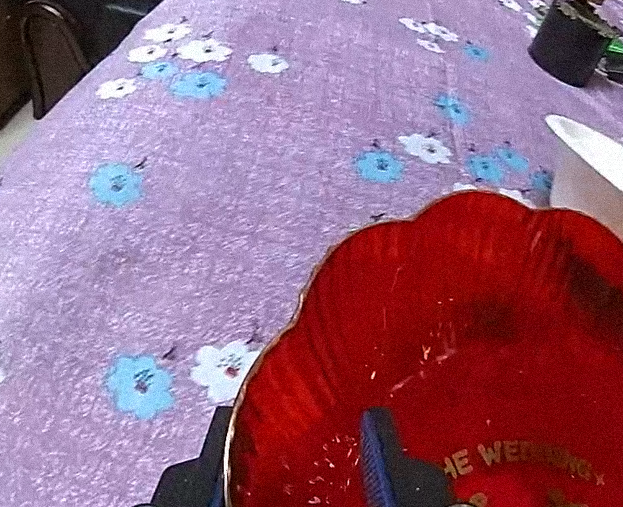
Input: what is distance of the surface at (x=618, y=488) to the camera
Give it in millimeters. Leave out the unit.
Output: 154
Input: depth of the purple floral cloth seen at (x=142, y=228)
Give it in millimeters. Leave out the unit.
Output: 183
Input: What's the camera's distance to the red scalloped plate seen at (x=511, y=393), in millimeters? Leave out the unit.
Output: 167
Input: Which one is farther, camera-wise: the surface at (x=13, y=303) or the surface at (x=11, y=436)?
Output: surface at (x=13, y=303)
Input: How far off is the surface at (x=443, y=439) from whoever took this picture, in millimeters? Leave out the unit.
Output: 152
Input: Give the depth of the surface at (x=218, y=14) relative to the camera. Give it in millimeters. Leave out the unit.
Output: 282
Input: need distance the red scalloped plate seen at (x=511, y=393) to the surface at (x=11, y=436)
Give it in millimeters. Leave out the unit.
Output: 169
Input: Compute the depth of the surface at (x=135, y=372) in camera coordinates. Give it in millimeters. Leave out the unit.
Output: 152
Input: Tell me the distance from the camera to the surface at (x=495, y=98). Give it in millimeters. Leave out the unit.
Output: 302
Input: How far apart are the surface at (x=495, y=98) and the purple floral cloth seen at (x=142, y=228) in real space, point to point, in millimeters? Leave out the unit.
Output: 237
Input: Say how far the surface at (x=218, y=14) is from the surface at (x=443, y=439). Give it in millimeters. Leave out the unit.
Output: 264
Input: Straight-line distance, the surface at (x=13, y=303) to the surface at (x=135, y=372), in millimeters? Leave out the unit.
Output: 52
